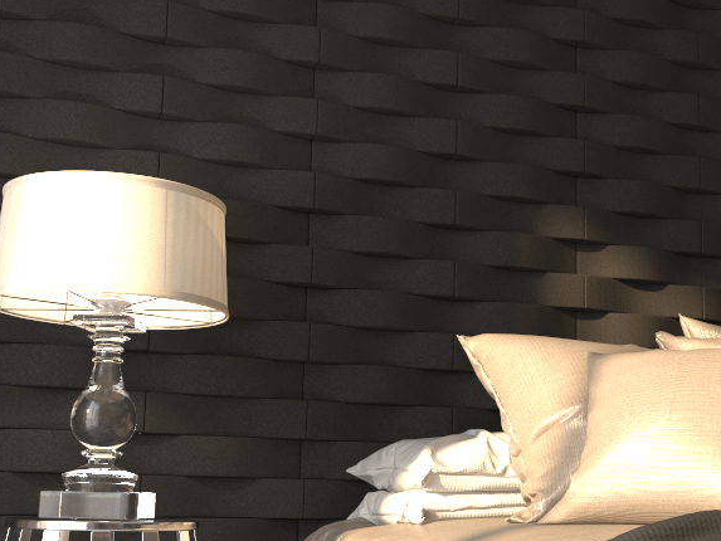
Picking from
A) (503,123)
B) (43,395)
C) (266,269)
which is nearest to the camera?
(43,395)

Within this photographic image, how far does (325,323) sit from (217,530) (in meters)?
0.59

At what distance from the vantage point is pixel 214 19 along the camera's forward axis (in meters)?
2.94

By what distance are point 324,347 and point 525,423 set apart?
0.67m

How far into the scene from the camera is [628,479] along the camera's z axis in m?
1.96

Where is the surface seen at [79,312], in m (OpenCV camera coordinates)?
(-0.60, 0.09, 2.43)

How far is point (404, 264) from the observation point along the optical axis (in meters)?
2.99

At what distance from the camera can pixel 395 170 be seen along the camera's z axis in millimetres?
2996

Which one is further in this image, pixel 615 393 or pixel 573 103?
pixel 573 103

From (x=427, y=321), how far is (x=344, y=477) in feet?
1.57

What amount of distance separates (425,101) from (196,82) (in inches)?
24.8

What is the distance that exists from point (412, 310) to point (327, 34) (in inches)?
30.3

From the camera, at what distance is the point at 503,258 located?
306cm

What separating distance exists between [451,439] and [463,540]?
52cm

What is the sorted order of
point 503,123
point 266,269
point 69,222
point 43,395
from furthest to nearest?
point 503,123 > point 266,269 > point 43,395 > point 69,222

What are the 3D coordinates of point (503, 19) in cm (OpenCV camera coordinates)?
(42, -72, 323)

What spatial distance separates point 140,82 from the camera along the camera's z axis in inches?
112

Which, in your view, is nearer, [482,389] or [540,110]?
[482,389]

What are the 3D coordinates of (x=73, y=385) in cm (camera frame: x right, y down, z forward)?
(-67, 27, 264)

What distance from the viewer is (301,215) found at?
9.64 feet

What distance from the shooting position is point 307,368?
287cm

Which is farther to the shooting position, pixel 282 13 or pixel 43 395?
pixel 282 13

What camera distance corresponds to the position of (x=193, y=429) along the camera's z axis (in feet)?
8.96
